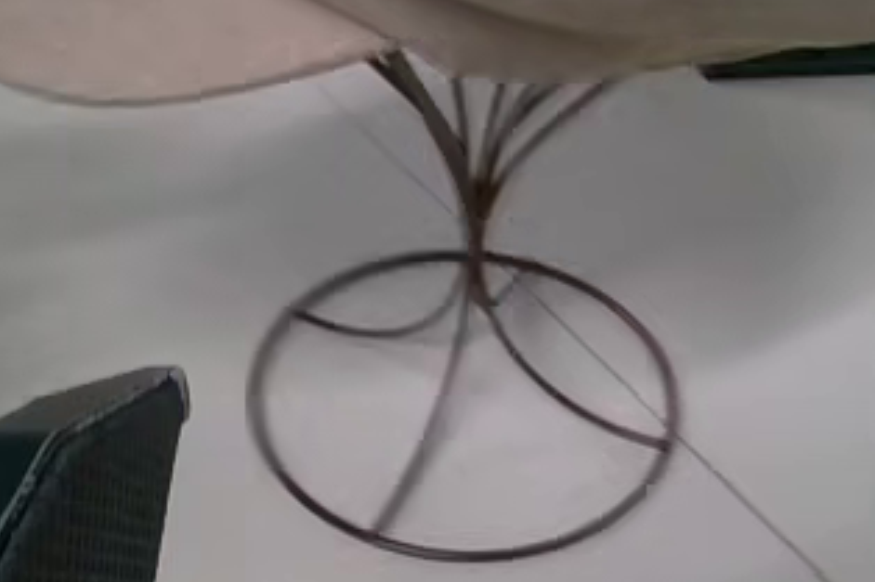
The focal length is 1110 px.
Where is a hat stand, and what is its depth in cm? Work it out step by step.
Position in the image: (469, 302)
Edges: (310, 291), (660, 343)
Span in pixels = sqrt((660 - 310)^2 + (343 - 291)^2) = 354 px
Real span ≈ 13.2 cm
Distance = focal length * real span / span in pixels = 1110 * 13.2 / 354 = 41.4 cm
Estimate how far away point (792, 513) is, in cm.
35.1
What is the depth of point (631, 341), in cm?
40.7
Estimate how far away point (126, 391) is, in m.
0.09
